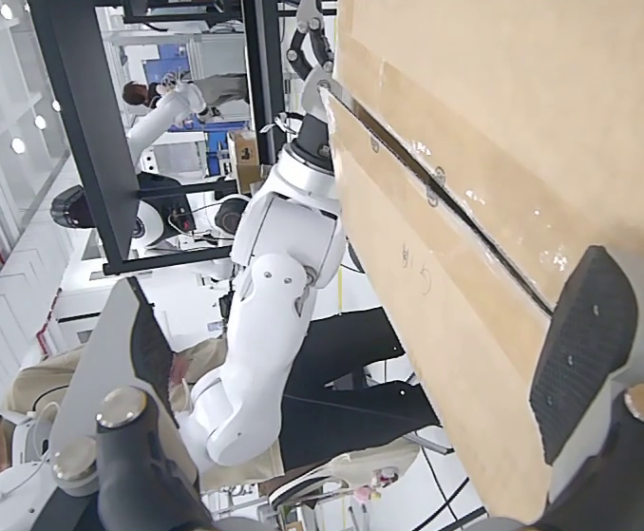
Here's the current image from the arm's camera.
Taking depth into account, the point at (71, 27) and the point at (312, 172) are 637 mm apart.
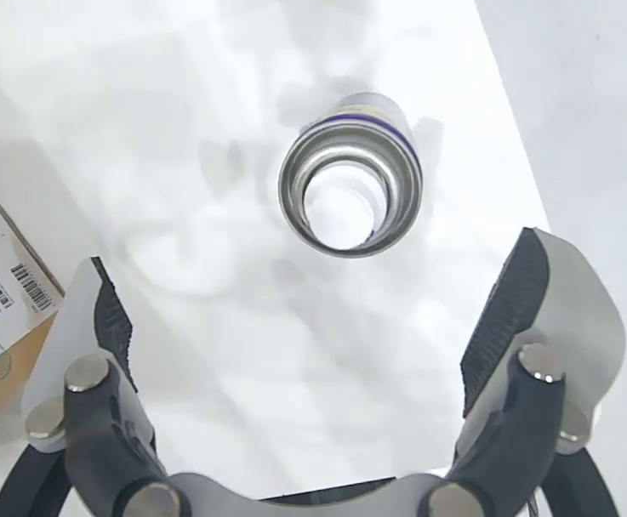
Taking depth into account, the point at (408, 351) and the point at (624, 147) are 684 mm apart.
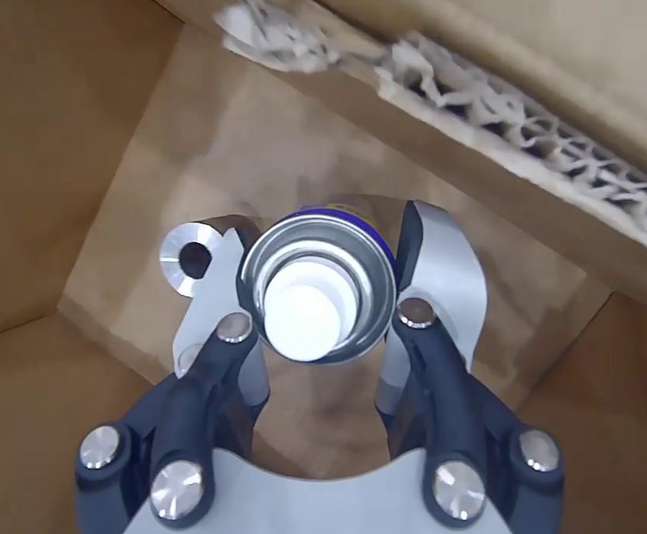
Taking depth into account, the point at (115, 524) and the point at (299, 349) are 43 mm apart.
